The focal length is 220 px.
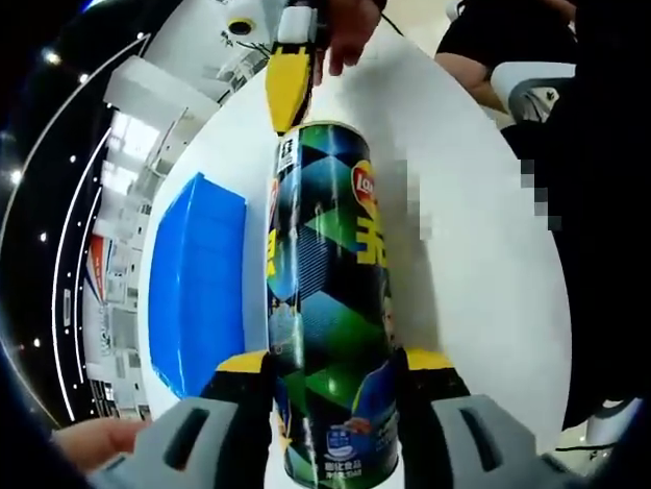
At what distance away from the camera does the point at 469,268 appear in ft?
0.391

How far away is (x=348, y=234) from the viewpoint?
3.81 inches

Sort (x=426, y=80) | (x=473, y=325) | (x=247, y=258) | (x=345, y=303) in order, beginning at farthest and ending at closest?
(x=247, y=258) > (x=426, y=80) > (x=473, y=325) > (x=345, y=303)

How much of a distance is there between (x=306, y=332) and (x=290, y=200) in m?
0.061

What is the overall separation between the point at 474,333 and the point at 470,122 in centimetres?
16.4

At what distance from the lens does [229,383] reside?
0.069m

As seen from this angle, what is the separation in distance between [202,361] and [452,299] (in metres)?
0.213

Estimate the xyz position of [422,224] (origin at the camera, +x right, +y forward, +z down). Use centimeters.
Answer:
(6.8, 14.5, -1.4)

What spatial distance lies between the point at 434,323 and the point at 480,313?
0.104 ft

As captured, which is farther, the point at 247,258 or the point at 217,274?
the point at 247,258

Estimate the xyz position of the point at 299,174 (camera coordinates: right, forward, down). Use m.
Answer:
(-0.013, 0.108, -0.035)

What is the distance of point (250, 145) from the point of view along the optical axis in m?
0.336

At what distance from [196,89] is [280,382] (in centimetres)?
502.0

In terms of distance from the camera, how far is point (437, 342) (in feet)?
0.390

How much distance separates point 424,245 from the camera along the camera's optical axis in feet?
0.463

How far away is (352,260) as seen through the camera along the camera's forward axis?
94mm

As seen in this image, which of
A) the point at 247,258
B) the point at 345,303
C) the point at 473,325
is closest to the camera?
the point at 345,303

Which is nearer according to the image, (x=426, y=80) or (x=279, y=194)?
(x=279, y=194)

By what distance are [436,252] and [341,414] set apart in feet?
0.374

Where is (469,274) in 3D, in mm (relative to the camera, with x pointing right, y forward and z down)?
(92, 118, 19)

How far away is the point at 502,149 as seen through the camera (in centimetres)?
11.6

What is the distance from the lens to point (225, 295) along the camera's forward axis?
8.51 inches

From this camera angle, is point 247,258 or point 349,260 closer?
point 349,260
